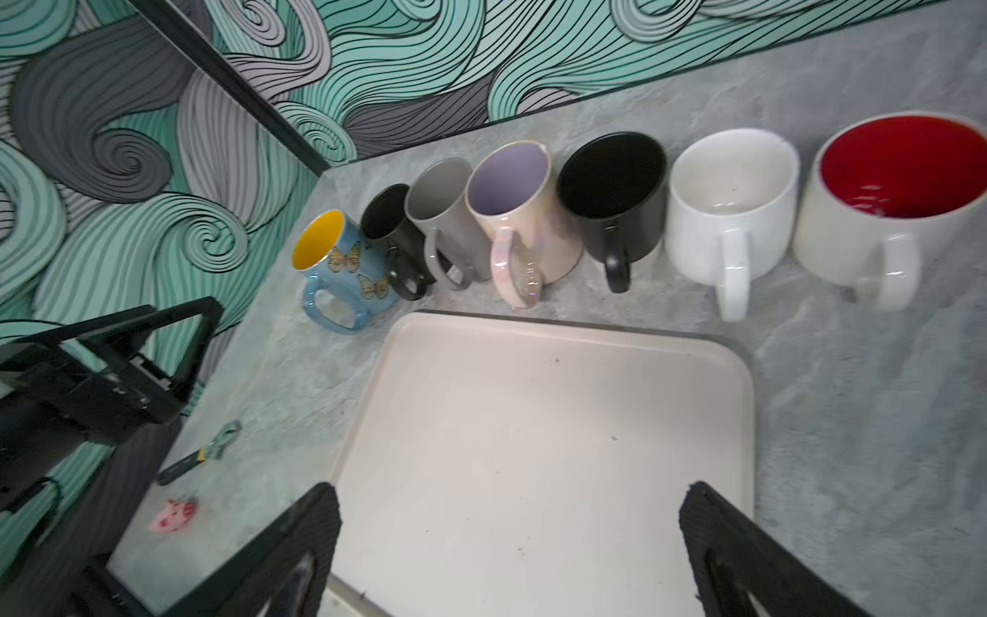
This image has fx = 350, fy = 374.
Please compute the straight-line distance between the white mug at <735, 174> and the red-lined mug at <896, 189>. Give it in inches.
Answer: About 4.1 in.
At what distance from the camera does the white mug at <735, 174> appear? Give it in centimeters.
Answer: 29.0 cm.
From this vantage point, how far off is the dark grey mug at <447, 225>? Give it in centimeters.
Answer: Around 35.6 cm.
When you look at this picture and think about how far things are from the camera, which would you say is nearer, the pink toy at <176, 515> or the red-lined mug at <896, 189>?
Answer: The red-lined mug, I think.
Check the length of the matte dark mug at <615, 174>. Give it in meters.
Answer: It comes to about 0.106 m.
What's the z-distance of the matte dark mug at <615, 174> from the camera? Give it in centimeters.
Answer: 32.5 cm, roughly.
